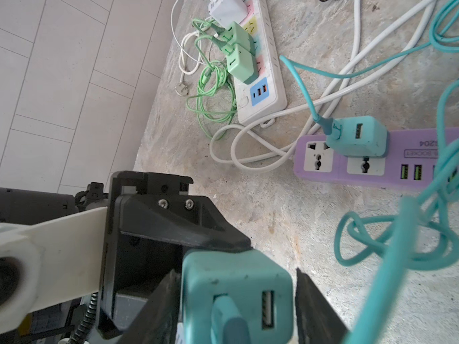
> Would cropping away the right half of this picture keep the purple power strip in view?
No.
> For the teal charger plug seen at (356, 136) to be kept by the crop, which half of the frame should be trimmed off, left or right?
Left.
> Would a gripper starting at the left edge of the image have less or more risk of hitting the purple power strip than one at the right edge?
Less.
